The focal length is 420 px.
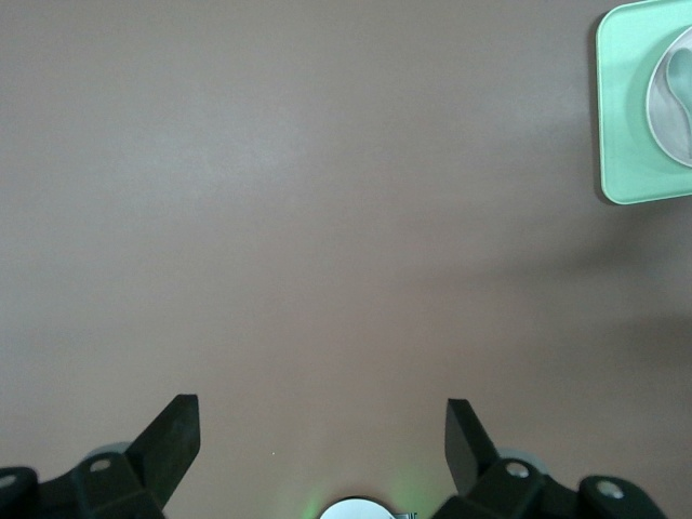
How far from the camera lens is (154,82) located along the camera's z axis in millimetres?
604

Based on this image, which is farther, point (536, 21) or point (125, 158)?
point (125, 158)

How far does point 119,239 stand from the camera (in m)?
0.652

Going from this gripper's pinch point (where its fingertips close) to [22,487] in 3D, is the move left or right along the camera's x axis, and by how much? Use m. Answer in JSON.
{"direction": "left", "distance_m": 0.066}

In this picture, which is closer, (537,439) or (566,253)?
(566,253)

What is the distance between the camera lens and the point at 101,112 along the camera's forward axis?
615mm

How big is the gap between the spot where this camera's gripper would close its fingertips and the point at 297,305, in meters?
0.502

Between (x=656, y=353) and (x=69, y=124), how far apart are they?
968mm

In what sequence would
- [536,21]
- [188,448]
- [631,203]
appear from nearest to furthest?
1. [188,448]
2. [536,21]
3. [631,203]

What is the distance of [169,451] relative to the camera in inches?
5.01

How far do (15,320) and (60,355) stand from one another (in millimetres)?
89

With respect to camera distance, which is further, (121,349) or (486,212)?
(121,349)

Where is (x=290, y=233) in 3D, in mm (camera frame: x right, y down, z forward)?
(-90, -48, 640)

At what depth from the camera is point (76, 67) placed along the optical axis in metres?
0.604

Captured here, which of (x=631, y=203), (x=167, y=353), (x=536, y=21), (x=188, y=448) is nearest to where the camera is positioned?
(x=188, y=448)

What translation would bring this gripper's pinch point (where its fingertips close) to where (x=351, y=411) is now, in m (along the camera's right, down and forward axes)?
(0.015, 0.182, 0.530)

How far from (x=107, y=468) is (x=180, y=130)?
1.966 feet

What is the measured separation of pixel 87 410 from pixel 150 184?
1.341 ft

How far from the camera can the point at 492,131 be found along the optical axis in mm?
601

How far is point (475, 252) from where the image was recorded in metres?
0.636

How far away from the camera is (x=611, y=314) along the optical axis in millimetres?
646

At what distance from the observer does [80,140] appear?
24.57 inches

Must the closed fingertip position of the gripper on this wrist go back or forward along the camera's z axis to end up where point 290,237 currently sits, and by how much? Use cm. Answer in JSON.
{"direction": "forward", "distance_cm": 47.7}

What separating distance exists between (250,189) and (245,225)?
5.5 centimetres

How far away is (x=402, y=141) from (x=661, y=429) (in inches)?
24.69

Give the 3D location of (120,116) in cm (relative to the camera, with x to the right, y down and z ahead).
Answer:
(-33.9, -21.9, 61.5)

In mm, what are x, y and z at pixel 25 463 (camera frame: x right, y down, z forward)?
(-573, 353, 737)
